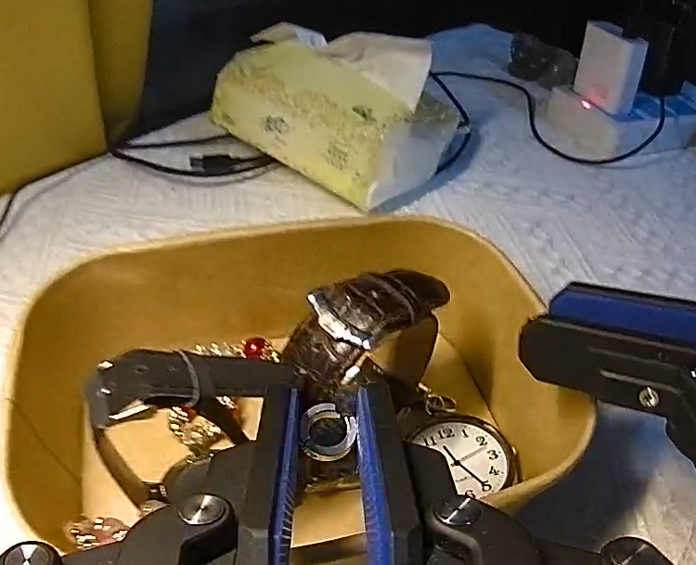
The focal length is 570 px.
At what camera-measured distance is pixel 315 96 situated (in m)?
0.284

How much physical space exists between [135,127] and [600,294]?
31.9 cm

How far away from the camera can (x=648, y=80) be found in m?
0.395

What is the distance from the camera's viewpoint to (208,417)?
0.132 meters

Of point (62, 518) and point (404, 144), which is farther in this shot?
point (404, 144)

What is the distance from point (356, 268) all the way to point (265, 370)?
3.26 inches

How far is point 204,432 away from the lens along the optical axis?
0.604 feet

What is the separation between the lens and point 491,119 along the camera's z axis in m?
0.403

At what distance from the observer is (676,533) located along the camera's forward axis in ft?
0.561

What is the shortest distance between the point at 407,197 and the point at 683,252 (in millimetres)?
169

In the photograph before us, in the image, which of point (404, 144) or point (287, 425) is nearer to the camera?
point (287, 425)

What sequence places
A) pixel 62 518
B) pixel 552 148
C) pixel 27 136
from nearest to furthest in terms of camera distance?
pixel 62 518 → pixel 27 136 → pixel 552 148

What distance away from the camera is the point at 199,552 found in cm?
7.4

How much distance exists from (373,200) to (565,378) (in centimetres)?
17.2

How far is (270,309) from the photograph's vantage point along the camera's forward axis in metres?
0.217

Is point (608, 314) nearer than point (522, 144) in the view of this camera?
Yes

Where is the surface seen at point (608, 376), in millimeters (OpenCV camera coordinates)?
(62, 23, 125)

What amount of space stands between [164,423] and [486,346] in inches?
4.69

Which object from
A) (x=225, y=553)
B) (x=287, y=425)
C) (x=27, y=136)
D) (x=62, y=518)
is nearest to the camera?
(x=225, y=553)

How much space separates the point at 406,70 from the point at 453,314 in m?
0.143

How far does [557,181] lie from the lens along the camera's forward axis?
344 millimetres

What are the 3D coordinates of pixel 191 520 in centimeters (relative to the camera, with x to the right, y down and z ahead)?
(-2.3, 3.6, 7.7)

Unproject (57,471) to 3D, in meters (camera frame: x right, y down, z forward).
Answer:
(-0.087, 0.059, 0.151)
